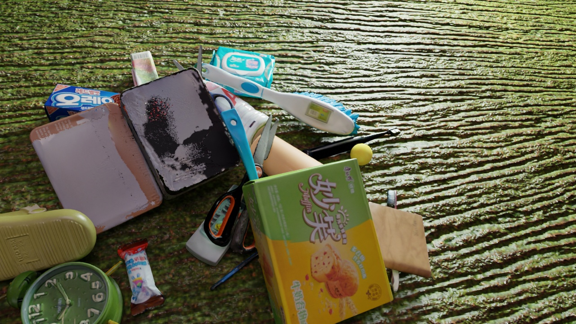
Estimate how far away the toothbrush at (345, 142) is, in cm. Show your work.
Edges: (308, 155), (400, 130)
Actual size across the view ≈ 17.9 cm
Size in pixels = √((400 - 308)² + (155 - 130)²) = 95 px
Focal length ≈ 410 px
Depth = focal length × actual size / size in pixels = 410 × 17.9 / 95 = 77.3 cm
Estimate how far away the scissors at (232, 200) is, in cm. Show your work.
Edges: (269, 115), (213, 242)
Actual size across the view ≈ 21.3 cm
Size in pixels = √((269 - 213)² + (242 - 115)²) = 139 px
Depth = focal length × actual size / size in pixels = 410 × 21.3 / 139 = 62.8 cm
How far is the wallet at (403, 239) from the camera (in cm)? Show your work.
Edges: (369, 202), (429, 276)
Actual size across the view ≈ 15.3 cm
Size in pixels = √((429 - 369)² + (276 - 202)²) = 95 px
Depth = focal length × actual size / size in pixels = 410 × 15.3 / 95 = 66.0 cm
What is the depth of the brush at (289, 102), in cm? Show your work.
Edges: (202, 64), (358, 127)
Actual size across the view ≈ 31.4 cm
Size in pixels = √((358 - 202)² + (127 - 64)²) = 168 px
Depth = focal length × actual size / size in pixels = 410 × 31.4 / 168 = 76.6 cm
